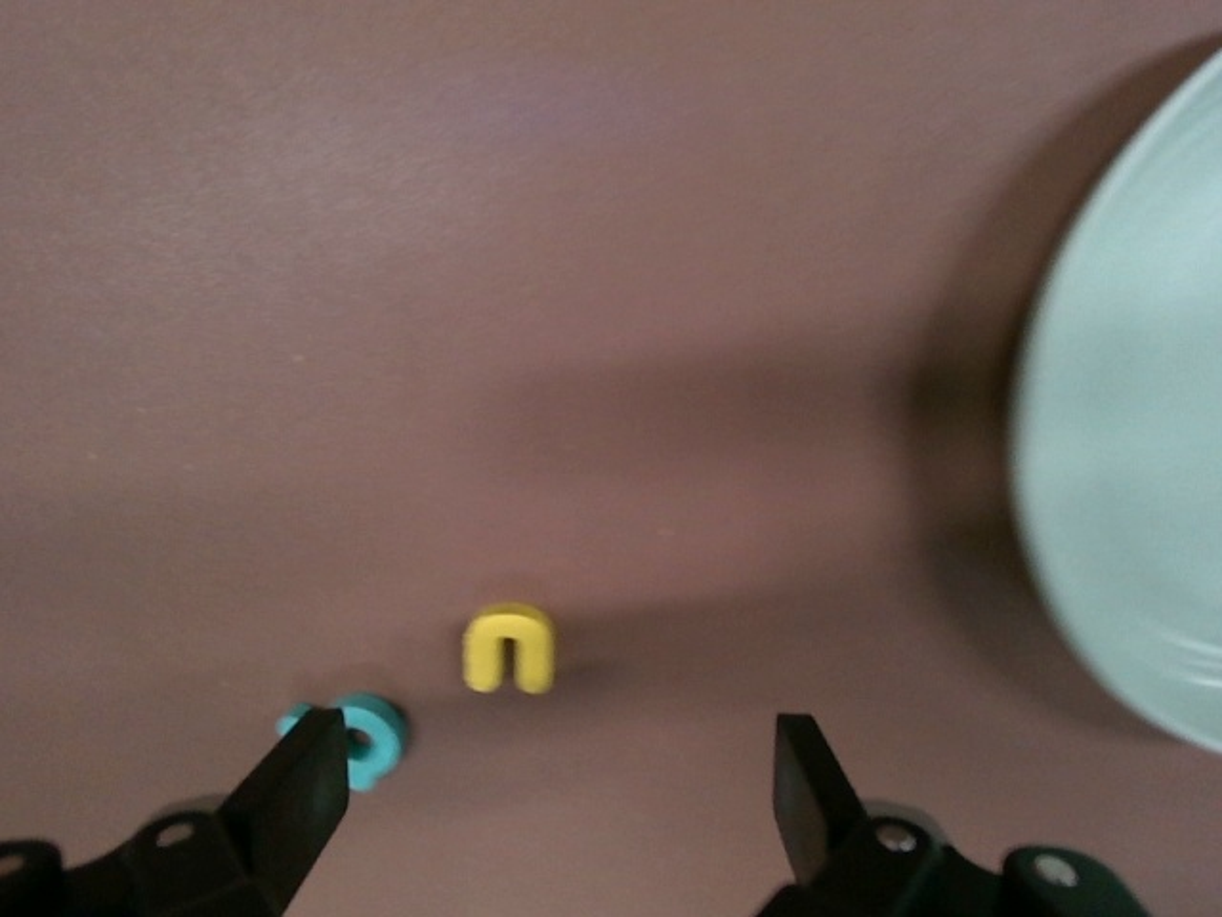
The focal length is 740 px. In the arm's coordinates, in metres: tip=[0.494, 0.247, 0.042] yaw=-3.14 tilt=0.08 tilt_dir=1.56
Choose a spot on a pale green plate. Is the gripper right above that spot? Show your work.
Pale green plate: at (1117, 402)
Where the gripper would land: (576, 636)
Gap right in the picture: about 0.145 m
Gap up in the picture: about 0.067 m
Picture right, in the arm's axes = (cos(yaw), sin(yaw)) = (cos(-3.14), sin(-3.14)) = (-1.000, -0.002)
Picture up, in the arm's axes = (-sin(yaw), cos(yaw)) = (0.002, -1.000)
Move = gap right * picture right + gap up * picture up = 0.145 * (-1.000, -0.002) + 0.067 * (0.002, -1.000) = (-0.145, -0.067) m
New position = tip + move = (0.494, 0.247) + (-0.145, -0.067) = (0.349, 0.180) m
Length of the move = sqrt((-0.145)^2 + (-0.067)^2) = 0.160 m
Lined up (within 0.02 m)? 0.160 >= 0.02, so no
